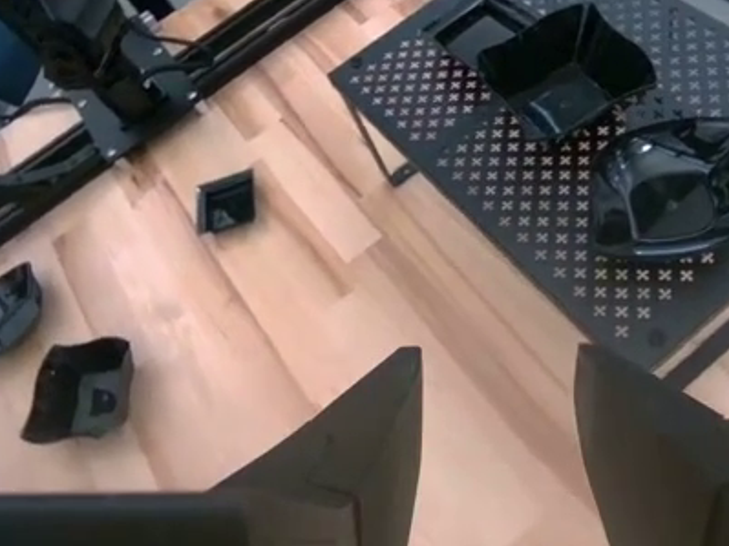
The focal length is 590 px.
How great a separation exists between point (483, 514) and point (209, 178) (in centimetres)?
44.1

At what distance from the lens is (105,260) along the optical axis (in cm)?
64.8

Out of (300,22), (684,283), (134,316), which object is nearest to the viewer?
(684,283)

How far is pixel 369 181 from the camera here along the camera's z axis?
580mm

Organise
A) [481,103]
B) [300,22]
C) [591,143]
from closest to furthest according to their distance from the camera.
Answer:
[591,143], [481,103], [300,22]

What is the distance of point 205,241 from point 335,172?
14.6 cm

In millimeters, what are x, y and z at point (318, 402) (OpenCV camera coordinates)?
(-35, 105, 491)

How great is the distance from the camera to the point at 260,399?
1.679 ft

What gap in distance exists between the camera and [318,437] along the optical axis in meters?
0.070

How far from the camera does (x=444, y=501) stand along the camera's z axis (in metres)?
0.420

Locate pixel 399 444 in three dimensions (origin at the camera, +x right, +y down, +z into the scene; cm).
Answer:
(0.5, 2.2, 7.5)

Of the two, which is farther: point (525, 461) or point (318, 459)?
point (525, 461)

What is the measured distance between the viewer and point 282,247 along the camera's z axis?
0.579m

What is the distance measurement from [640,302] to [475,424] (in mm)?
179

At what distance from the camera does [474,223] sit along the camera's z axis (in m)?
0.366

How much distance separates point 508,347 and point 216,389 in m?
0.253

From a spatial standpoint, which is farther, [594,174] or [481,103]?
[481,103]

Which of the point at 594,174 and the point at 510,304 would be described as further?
the point at 510,304

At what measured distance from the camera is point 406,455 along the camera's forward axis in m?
0.083

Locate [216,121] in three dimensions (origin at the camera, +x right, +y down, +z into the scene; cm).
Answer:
(-16.3, -17.0, 69.3)

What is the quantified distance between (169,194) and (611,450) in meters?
0.637

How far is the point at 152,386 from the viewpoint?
555 millimetres

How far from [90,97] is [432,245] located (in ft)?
1.553
